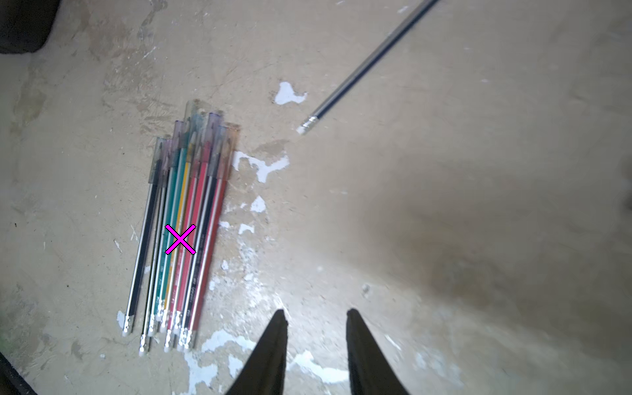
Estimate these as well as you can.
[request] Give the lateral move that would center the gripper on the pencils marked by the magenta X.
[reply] 13.1 cm to the left.
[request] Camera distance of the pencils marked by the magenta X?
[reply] 21.4 cm, roughly.
